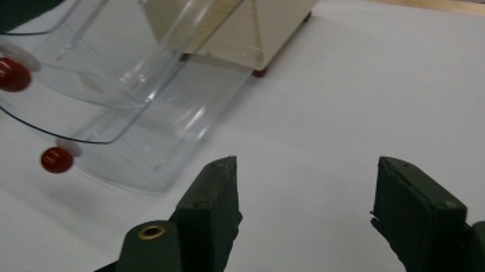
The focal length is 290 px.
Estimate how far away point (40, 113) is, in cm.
27.1
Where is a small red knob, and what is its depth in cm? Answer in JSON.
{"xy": [55, 157], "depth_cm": 18.7}
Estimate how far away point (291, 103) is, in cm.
25.8
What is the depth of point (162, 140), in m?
0.240
